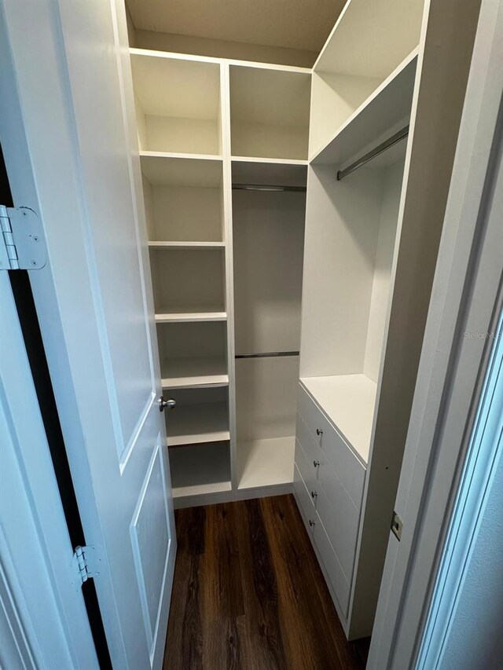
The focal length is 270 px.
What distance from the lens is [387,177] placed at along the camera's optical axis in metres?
1.43

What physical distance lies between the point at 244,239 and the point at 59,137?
1457mm

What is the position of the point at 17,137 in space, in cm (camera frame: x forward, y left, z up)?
(39, 34, 29)

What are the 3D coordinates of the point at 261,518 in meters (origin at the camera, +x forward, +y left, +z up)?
(1.76, -0.06, -1.19)

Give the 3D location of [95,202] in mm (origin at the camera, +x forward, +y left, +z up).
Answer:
(607, 350, 298)

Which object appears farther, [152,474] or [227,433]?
[227,433]

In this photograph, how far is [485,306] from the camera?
0.42 m

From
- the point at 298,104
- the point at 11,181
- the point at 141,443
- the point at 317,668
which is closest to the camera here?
the point at 11,181

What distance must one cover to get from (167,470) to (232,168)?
1629mm

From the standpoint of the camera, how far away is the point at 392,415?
3.10 ft

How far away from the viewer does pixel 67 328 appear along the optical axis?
49 cm

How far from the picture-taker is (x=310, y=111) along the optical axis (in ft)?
4.45

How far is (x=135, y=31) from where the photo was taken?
4.64 ft

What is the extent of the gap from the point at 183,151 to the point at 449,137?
1.47 metres

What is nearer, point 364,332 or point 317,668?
point 317,668

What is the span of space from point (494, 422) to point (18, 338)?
78 cm

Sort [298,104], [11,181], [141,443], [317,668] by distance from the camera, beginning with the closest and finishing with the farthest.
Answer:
[11,181]
[141,443]
[317,668]
[298,104]

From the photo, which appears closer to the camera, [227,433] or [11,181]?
[11,181]

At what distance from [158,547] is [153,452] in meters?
0.40

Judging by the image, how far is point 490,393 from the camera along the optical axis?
1.39ft

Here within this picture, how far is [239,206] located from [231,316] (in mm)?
800

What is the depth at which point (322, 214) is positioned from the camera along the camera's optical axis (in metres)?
1.46

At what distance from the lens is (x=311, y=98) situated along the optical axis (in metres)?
1.34
